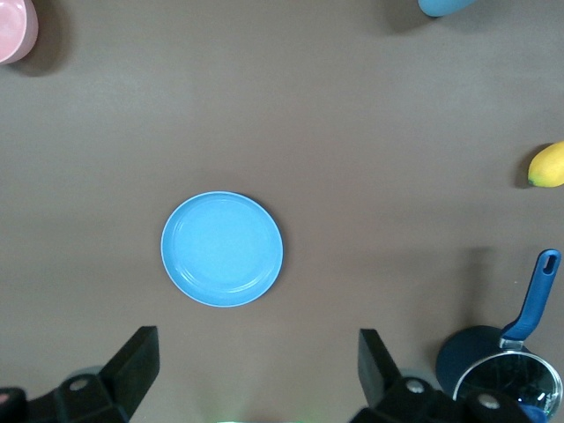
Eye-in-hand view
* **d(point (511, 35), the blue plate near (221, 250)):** 549 millimeters.
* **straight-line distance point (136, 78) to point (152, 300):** 370 millimeters.
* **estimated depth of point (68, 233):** 577 millimeters.
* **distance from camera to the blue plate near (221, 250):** 573 millimeters.
